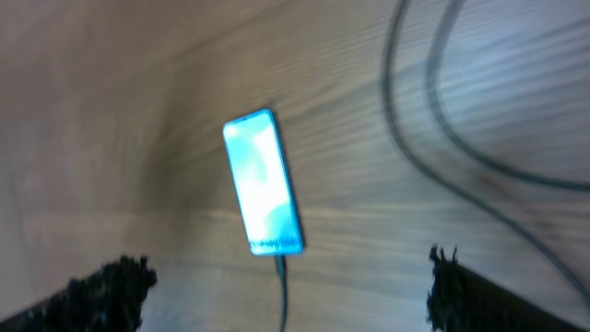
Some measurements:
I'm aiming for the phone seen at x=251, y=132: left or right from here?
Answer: Hmm, left.
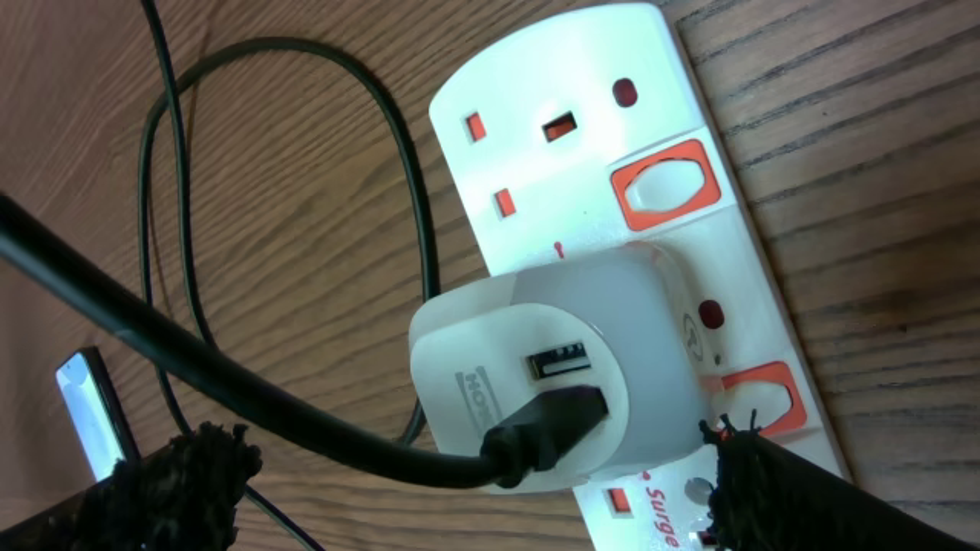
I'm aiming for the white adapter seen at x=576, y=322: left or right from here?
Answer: Hmm, right.
